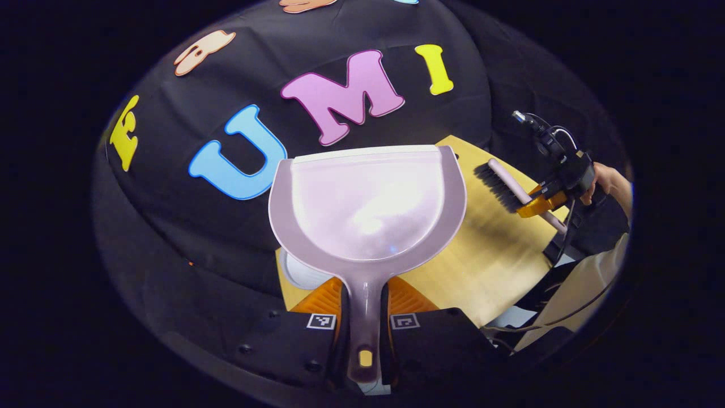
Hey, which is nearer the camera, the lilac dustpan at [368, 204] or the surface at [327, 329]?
surface at [327, 329]
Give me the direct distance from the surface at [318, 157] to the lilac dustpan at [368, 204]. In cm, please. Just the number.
7
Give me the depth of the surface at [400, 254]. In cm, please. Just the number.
15
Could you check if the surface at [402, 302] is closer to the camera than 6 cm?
no
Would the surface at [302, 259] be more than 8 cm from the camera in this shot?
yes
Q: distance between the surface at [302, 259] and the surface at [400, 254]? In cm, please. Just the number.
8
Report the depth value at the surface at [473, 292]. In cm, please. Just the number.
34
